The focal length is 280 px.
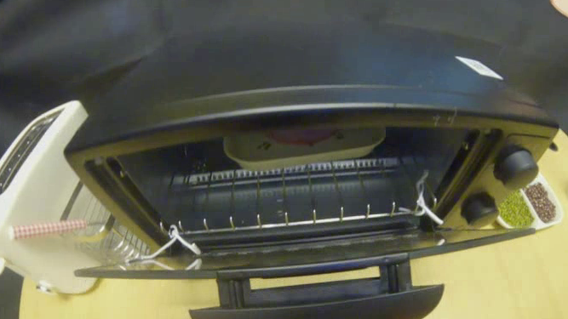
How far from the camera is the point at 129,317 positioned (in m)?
0.205

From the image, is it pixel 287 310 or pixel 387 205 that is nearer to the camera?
pixel 287 310

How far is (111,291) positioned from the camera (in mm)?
230

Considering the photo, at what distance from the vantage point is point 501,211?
0.262 m

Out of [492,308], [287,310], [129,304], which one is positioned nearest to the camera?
[287,310]

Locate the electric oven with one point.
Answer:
[304, 179]

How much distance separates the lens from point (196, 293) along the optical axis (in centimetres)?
22.6

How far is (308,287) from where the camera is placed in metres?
0.104

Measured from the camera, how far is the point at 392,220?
0.227m

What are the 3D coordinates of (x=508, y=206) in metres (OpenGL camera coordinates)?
(0.295, -0.053, -0.264)

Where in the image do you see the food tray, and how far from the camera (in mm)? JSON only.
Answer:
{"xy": [304, 146], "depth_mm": 272}

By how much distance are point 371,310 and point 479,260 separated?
0.224 metres

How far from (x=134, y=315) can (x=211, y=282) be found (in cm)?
10.0

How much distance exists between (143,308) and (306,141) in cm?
26.2

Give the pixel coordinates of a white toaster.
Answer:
(32, 196)

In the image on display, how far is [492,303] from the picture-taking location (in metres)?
0.178

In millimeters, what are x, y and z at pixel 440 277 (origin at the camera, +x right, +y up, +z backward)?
(156, -127, -212)

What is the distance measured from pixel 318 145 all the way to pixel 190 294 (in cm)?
21.3

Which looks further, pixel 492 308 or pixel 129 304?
pixel 129 304

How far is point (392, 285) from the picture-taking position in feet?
0.321
